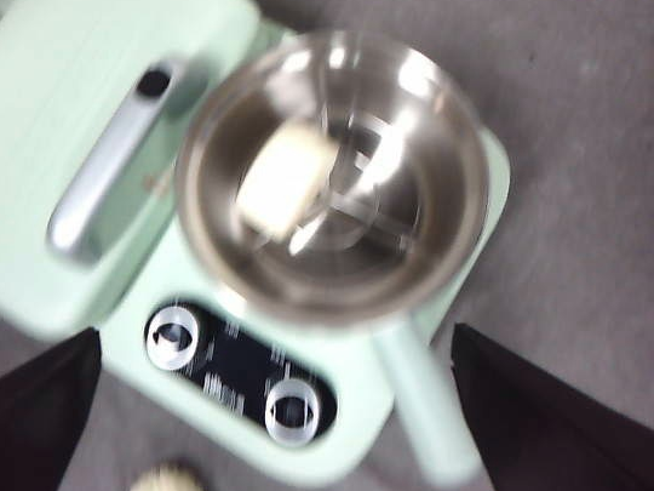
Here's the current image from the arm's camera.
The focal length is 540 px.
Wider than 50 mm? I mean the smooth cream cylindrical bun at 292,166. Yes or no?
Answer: no
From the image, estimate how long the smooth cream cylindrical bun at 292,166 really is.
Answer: 66 mm
